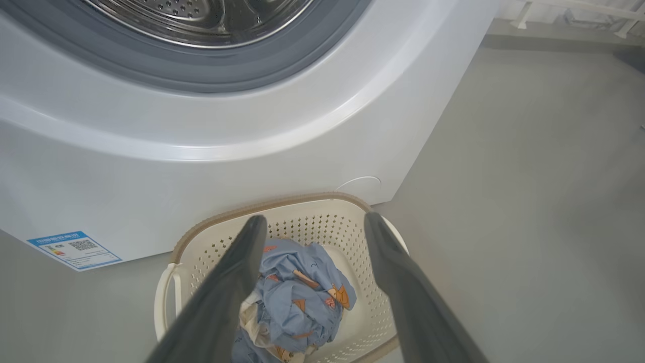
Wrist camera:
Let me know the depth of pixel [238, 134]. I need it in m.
0.283m

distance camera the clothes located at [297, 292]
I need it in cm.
30.3cm

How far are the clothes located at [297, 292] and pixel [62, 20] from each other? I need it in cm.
32.6cm

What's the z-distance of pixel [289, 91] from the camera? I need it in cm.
26.4cm

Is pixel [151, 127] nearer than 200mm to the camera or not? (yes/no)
no

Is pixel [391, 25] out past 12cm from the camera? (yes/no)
yes

